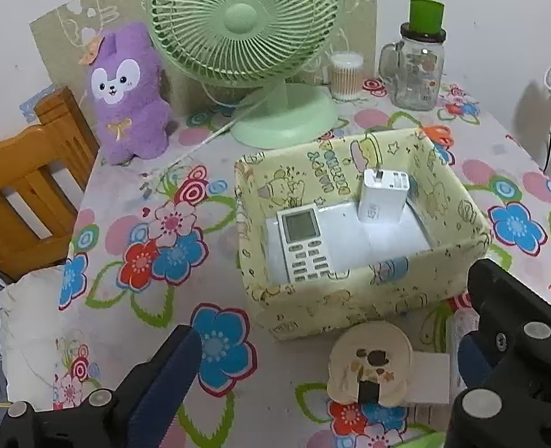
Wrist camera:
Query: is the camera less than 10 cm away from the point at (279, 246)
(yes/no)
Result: no
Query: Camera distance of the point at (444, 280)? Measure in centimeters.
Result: 24.8 cm
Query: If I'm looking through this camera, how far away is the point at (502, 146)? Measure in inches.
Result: 16.7 in
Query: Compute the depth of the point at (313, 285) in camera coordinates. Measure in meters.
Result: 0.220 m
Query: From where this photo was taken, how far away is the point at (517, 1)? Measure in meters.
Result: 0.457 m
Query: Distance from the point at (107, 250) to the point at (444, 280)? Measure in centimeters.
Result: 40.2 cm
